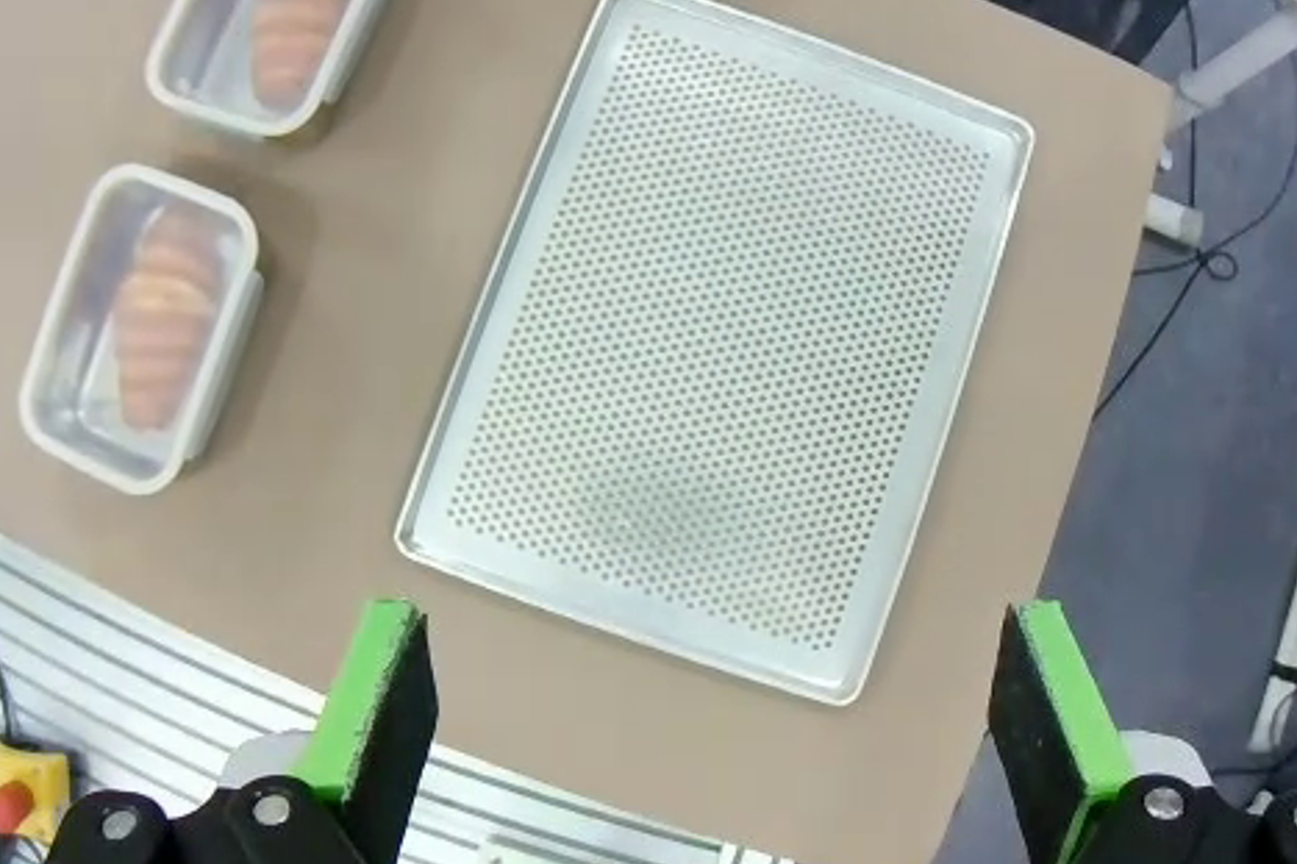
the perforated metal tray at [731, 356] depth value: 63 centimetres.
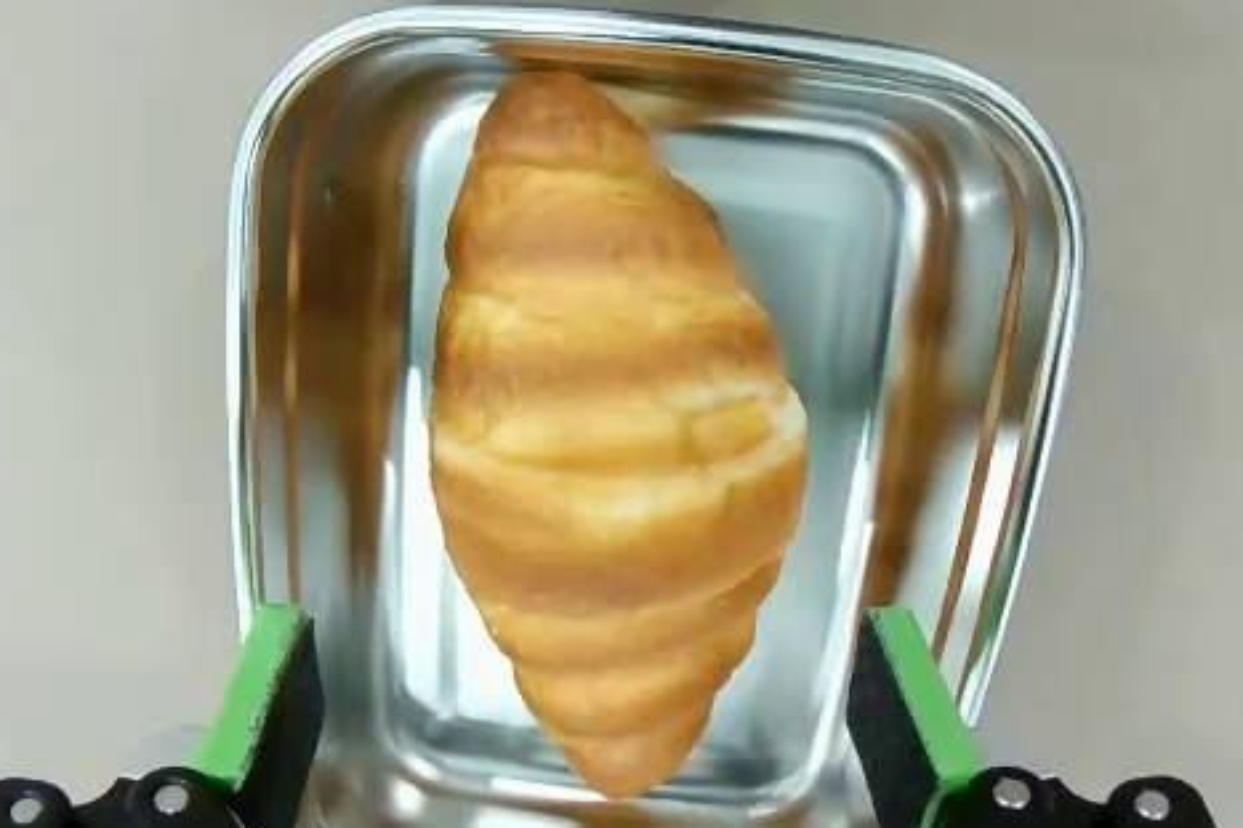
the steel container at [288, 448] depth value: 16 centimetres.
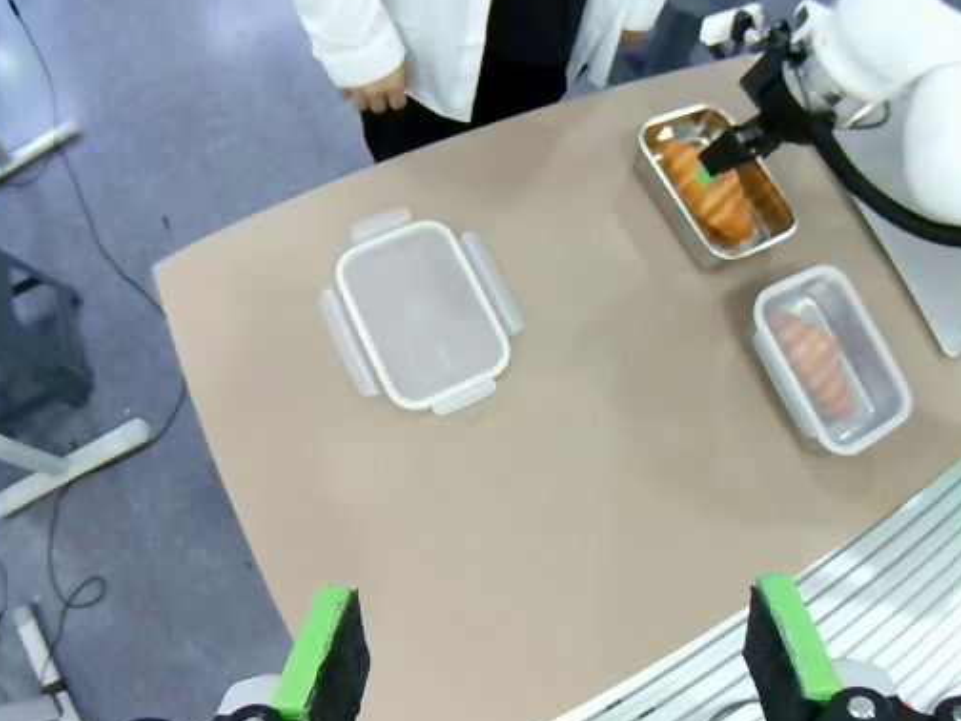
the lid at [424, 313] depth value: 68 centimetres.
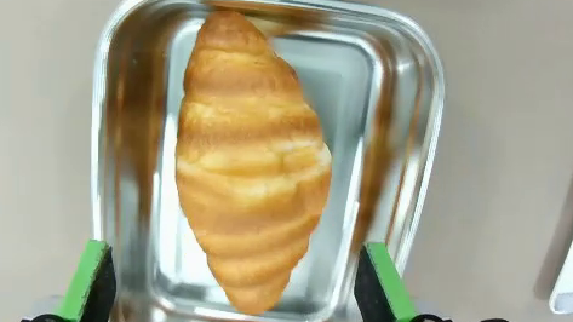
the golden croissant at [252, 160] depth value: 17 centimetres.
